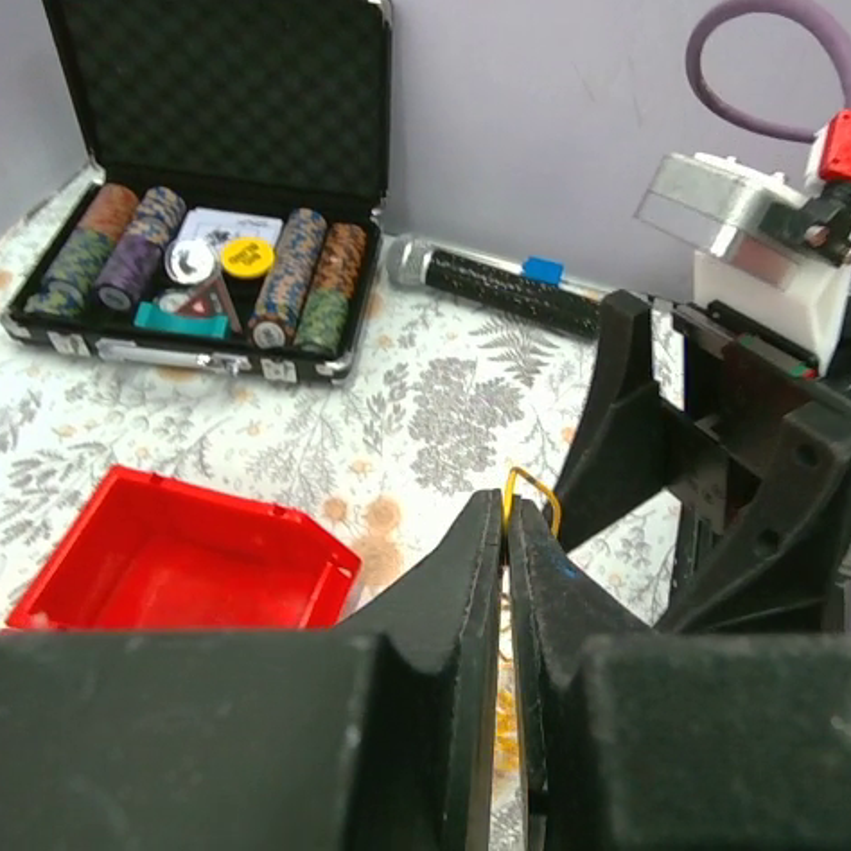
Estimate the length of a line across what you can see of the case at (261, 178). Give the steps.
Physical size: about 29.6 cm
Endpoints: (91, 158), (385, 193)
Apparent size = sqrt((385 - 91)^2 + (193 - 158)^2) = 296 px
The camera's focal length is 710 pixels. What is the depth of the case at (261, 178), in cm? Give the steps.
Distance from the camera = focal length * physical size / apparent size = 710 * 29.6 / 296 = 71.0 cm
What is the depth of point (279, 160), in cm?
71.3
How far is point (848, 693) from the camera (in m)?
0.032
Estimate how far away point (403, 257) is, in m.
0.705
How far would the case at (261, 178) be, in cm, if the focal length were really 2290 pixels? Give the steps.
Distance from the camera = focal length * physical size / apparent size = 2290 * 29.6 / 296 = 229.0 cm
